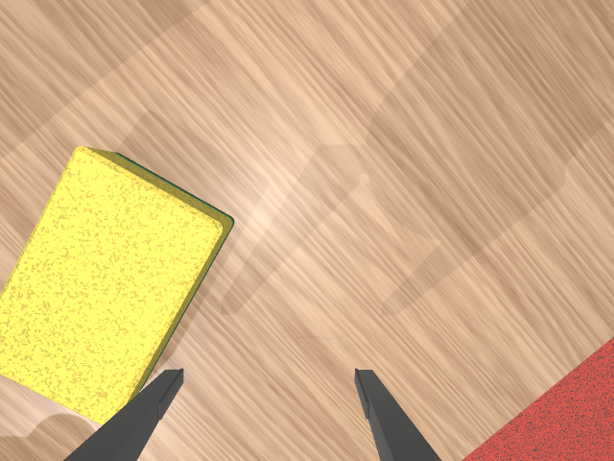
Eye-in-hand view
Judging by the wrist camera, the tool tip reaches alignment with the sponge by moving up.
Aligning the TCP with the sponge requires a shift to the left.
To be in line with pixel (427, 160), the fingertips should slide seven centimetres to the right.
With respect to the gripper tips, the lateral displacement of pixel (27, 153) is eleven centimetres to the left.
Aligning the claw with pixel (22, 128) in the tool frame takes eleven centimetres to the left and ten centimetres up.
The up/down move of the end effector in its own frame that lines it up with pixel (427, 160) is nine centimetres up.
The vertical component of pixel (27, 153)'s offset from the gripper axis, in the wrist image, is nine centimetres up.
